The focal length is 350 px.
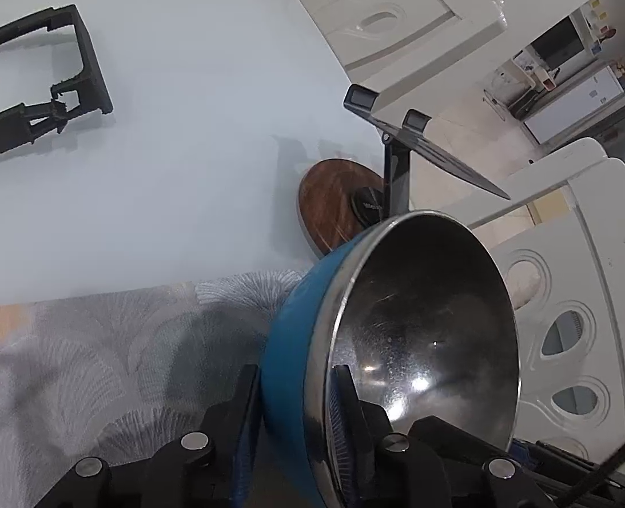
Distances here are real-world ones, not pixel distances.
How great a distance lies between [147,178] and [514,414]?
21.0 centimetres

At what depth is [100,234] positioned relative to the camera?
0.136m

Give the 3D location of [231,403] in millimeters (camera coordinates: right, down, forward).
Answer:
(-23, 42, 90)

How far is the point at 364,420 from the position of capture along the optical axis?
3.35 inches

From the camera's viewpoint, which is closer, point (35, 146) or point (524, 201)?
point (35, 146)

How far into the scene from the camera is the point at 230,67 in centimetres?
22.6

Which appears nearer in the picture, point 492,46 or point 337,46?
point 492,46

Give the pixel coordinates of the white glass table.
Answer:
(184,75)

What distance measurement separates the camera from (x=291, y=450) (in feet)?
0.287

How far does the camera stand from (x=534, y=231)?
0.875 ft

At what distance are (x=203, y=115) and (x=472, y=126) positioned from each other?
116.46 inches

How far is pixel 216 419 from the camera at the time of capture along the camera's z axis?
84 mm

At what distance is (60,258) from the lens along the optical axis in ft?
0.398

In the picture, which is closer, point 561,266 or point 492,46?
point 561,266

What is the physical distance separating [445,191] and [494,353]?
211mm

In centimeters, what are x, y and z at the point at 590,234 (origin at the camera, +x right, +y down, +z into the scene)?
(23.5, -2.3, 22.8)

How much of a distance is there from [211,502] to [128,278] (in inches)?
4.08

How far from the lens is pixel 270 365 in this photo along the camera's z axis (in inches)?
4.02
